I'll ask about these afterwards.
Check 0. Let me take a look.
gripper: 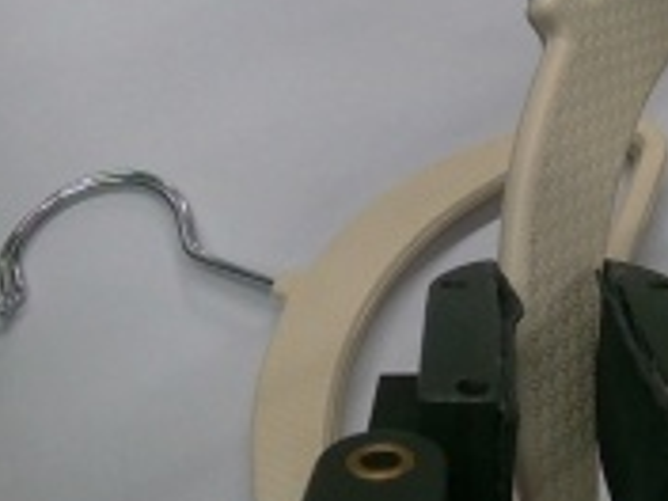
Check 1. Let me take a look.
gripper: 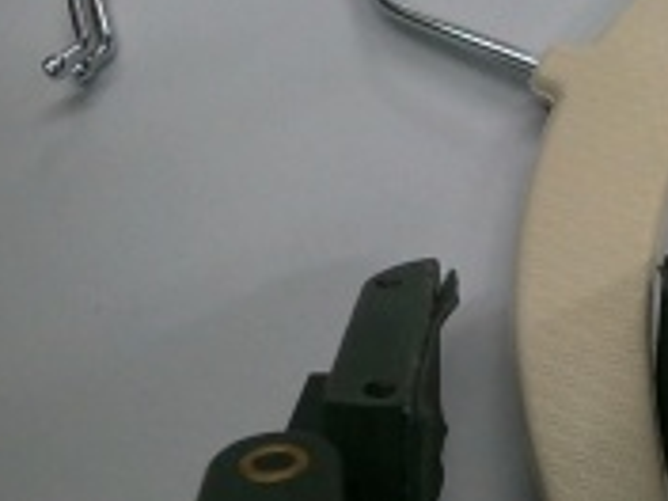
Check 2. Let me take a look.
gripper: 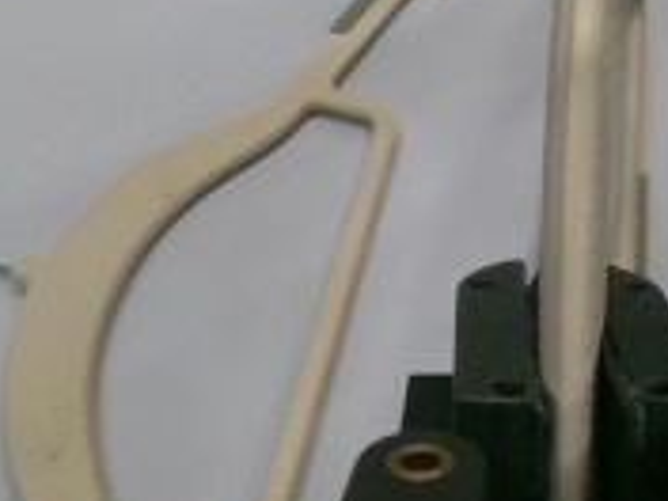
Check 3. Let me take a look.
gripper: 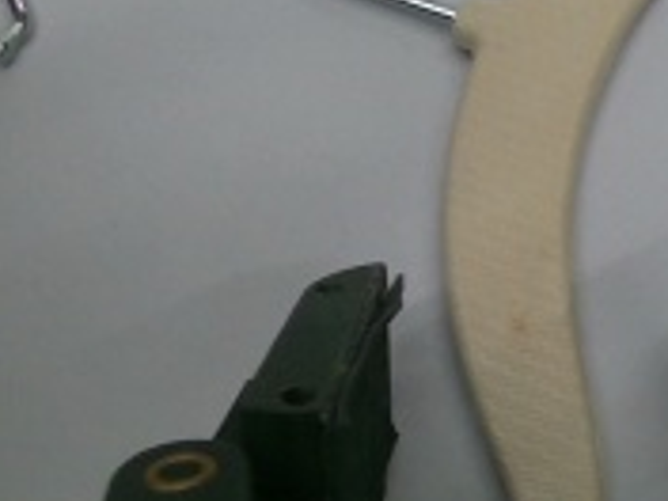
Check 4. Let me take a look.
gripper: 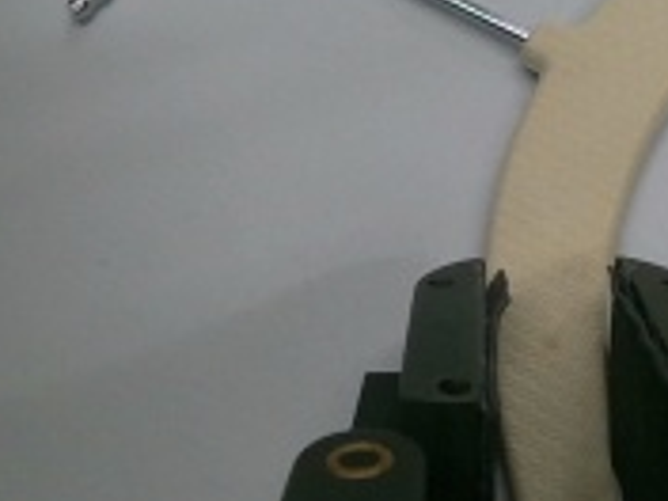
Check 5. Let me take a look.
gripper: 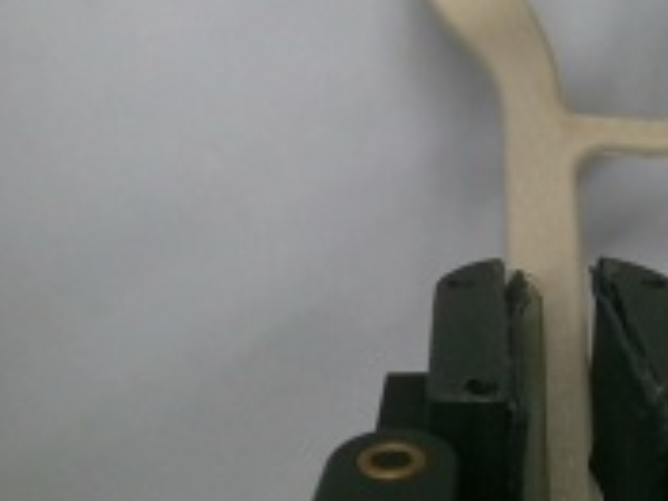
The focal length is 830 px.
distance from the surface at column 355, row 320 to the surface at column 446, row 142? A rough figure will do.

4 centimetres.

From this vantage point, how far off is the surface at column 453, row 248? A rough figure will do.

14 centimetres.

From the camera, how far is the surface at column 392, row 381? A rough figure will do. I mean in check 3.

11 centimetres.

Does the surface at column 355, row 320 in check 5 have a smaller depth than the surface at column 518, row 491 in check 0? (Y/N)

N.

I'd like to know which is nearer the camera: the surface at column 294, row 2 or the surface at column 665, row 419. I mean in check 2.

The surface at column 665, row 419.

